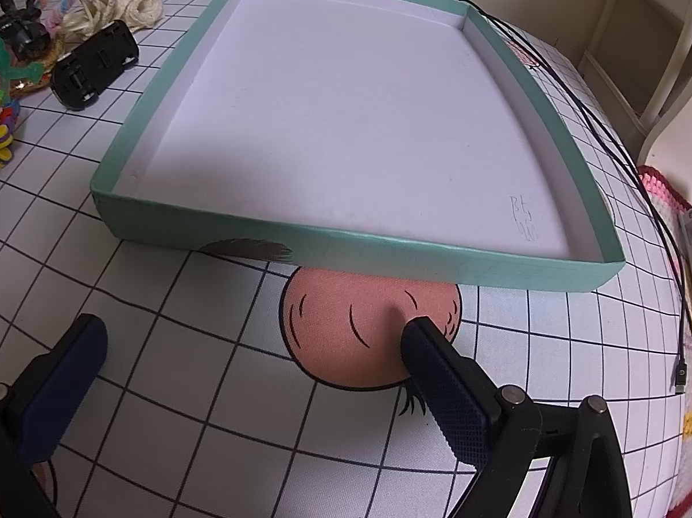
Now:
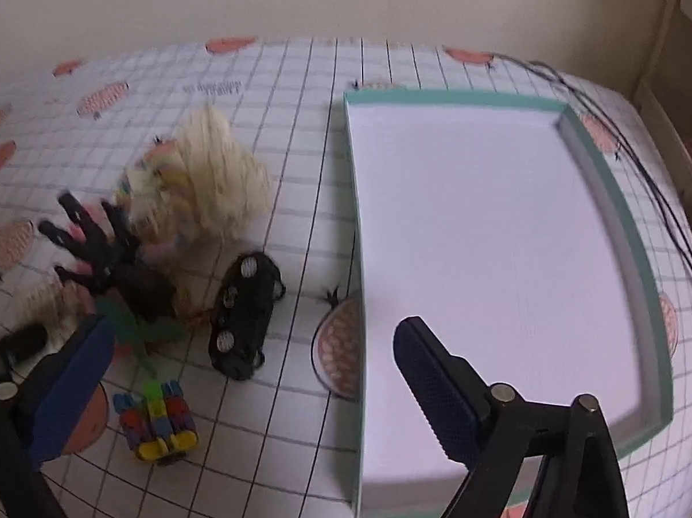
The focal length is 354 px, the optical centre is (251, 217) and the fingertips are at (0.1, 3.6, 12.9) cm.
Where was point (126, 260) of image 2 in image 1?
[23, 21]
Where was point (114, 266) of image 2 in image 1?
[11, 24]
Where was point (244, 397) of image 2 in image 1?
[68, 126]
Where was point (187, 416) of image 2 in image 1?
[9, 119]
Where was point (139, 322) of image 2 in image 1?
[12, 62]
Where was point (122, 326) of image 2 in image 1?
out of view
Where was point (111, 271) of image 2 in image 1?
[7, 27]
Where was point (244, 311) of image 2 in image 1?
[92, 56]
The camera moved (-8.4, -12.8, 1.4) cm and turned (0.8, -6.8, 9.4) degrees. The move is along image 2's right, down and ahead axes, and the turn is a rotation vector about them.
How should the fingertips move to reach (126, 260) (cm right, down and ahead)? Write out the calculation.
Same point in image 1: (23, 21)
Lens distortion: too large to triangulate
Depth: about 18.3 cm
Right of the camera: about -6.8 cm
Down from the camera: about 2.3 cm
Offset = (right, down, depth) - fingertips = (-6.8, 2.3, 18.3) - (0.1, 3.6, 12.9) = (-6.9, -1.3, 5.4) cm
Between the fingers? no
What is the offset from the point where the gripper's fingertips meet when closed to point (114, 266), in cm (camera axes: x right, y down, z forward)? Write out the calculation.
Same point in image 1: (11, 24)
Lens distortion: too large to triangulate
Depth: about 17.9 cm
Right of the camera: about -7.4 cm
Down from the camera: about 2.6 cm
Offset = (right, down, depth) - fingertips = (-7.4, 2.6, 17.9) - (0.1, 3.6, 12.9) = (-7.5, -1.0, 5.0) cm
Between the fingers? no
